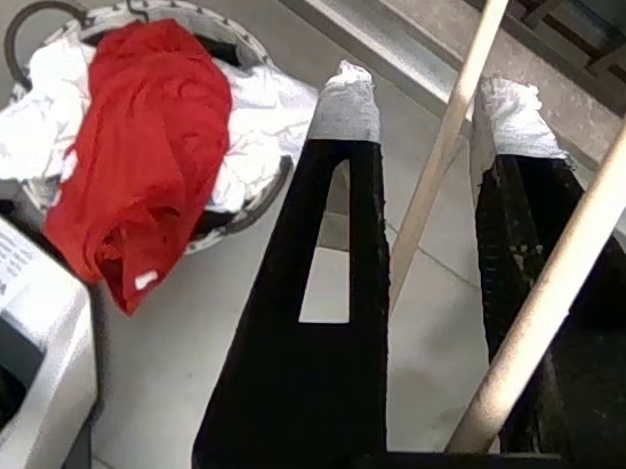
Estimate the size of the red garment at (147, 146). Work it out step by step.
Physical size ~ 37.8 cm
Opposite edges: (108, 284), (181, 28)
Size in pixels = sqrt((181 - 108)**2 + (284 - 28)**2) = 266 px
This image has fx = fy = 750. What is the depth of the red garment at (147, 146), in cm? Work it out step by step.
Distance from the camera = focal length * physical size / size in pixels = 750 * 37.8 / 266 = 106.6 cm
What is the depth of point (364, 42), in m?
1.459
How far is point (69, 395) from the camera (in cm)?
103.8
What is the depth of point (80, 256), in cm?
103.3
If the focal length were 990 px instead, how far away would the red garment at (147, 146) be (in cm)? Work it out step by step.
Distance from the camera = focal length * physical size / size in pixels = 990 * 37.8 / 266 = 140.7 cm
